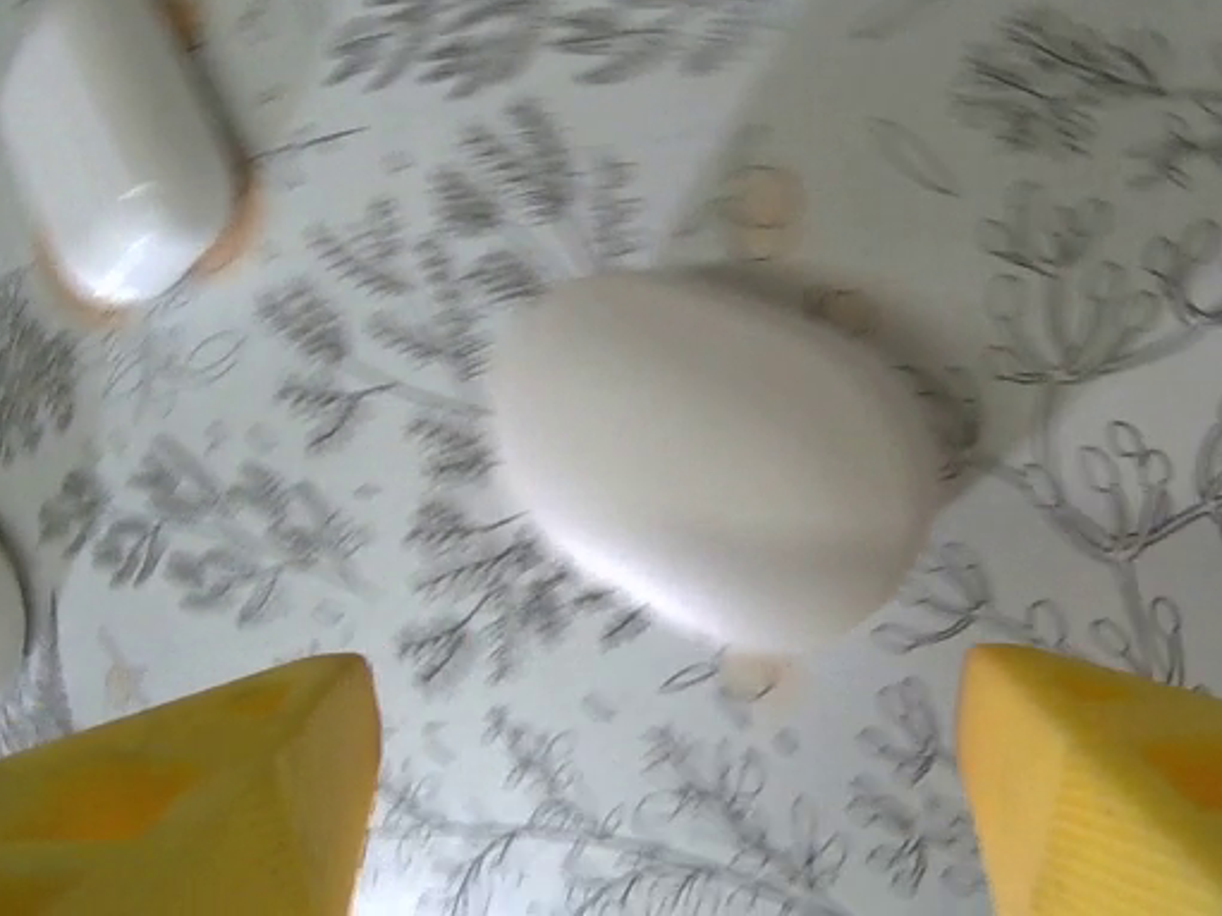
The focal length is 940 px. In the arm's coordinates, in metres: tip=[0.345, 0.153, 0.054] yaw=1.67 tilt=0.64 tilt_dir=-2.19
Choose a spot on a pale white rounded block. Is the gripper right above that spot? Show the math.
Pale white rounded block: pixel (111, 132)
Going straight down, the gripper lands at: (752, 633)
Offset right in the picture: about -0.124 m
Offset up in the picture: about 0.073 m
Picture right, in the arm's axes = (cos(yaw), sin(yaw)) = (cos(1.67), sin(1.67)) = (-0.099, 0.995)
Picture up, in the arm's axes = (-sin(yaw), cos(yaw)) = (-0.995, -0.099)
Move = offset right * picture right + offset up * picture up = -0.124 * (-0.099, 0.995) + 0.073 * (-0.995, -0.099) = (-0.060, -0.131) m
Goal = tip + move = (0.345, 0.153) + (-0.060, -0.131) = (0.285, 0.022) m
Distance to move = sqrt((-0.060)^2 + (-0.131)^2) = 0.144 m
Lined up (within 0.02 m)? 0.144 >= 0.02, so no
